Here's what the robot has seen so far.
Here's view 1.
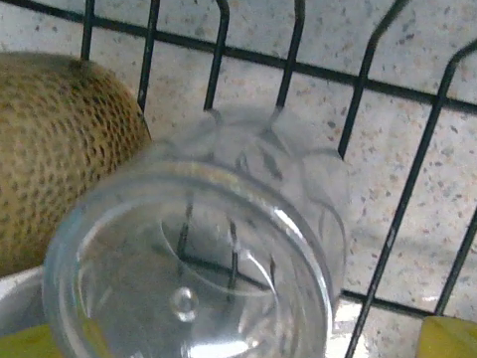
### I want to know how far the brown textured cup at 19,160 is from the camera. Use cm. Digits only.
9.1

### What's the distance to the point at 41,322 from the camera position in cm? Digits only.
12.6

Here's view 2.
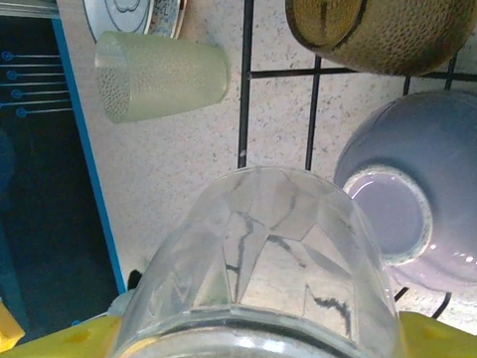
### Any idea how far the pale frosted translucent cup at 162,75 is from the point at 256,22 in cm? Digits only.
9.9

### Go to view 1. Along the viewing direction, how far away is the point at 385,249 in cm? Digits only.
13.9

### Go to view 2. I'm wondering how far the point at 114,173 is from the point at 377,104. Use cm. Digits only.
51.9

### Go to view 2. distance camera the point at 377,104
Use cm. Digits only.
27.8

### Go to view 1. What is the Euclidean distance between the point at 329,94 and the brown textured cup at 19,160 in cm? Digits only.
11.4

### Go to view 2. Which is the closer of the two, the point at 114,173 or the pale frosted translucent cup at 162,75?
pale frosted translucent cup at 162,75

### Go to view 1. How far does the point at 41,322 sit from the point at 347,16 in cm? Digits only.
15.4

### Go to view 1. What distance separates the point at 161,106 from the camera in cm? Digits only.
17.2

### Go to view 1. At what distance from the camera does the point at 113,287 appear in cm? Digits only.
8.0

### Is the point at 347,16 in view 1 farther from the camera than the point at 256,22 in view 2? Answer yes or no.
No.

